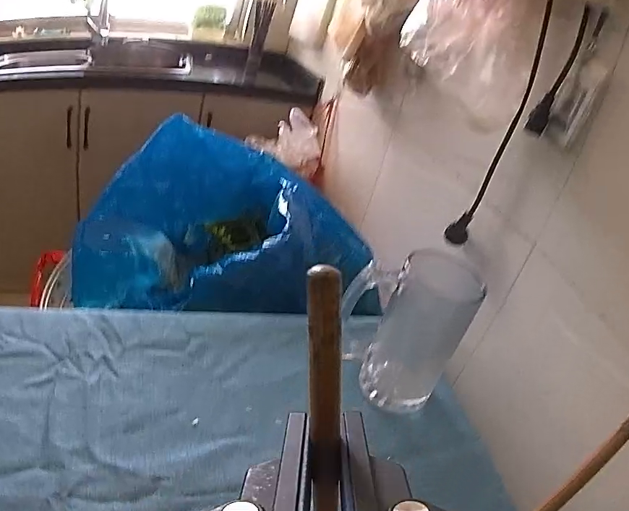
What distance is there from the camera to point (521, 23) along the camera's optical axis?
1.578ft

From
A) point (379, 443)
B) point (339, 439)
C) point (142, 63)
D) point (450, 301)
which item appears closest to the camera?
point (339, 439)

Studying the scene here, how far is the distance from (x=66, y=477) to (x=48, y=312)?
202 mm

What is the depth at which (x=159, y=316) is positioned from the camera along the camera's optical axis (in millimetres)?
455

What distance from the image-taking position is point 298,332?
1.613ft

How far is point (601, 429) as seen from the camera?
0.378m

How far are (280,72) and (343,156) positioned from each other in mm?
610

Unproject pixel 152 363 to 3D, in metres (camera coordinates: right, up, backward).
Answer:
(-0.158, -0.102, -0.400)

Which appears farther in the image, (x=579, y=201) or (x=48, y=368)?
(x=579, y=201)

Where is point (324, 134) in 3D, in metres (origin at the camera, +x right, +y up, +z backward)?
(0.026, 0.344, -1.223)

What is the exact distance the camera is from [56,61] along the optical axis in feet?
3.973

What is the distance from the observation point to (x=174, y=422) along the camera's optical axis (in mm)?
352

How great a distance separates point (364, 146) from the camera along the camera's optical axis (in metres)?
0.982

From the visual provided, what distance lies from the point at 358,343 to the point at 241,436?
0.185 meters

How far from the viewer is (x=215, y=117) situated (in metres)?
1.259

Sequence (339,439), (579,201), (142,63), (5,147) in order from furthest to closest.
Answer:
1. (142,63)
2. (5,147)
3. (579,201)
4. (339,439)

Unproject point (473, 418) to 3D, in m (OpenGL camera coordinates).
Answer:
(0.232, -0.231, -0.582)

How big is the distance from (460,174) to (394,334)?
363 mm

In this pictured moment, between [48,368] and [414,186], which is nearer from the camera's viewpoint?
[48,368]

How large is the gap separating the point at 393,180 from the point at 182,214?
41.0 cm

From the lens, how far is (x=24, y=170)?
1.148 meters

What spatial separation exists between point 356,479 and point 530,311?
0.498 m

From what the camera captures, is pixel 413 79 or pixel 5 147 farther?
pixel 5 147
